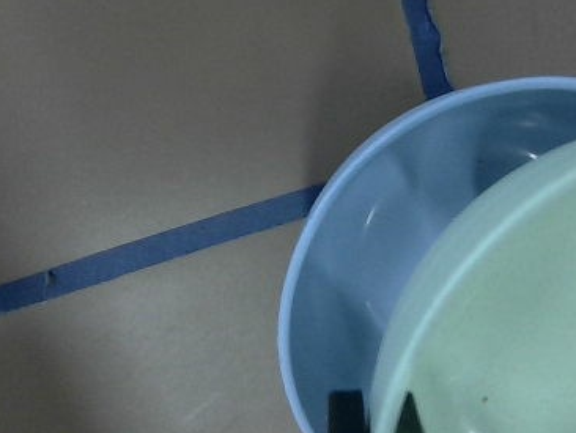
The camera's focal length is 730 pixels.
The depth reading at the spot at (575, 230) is 16.7 cm.
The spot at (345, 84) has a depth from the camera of 23.5 cm.
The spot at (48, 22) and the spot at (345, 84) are 9.4 cm apart.
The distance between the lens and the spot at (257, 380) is 26.8 cm.
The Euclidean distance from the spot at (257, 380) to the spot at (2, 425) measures 9.1 cm.
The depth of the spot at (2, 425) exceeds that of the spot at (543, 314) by 9.0 cm.
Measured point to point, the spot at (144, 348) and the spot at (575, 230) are 15.6 cm apart.
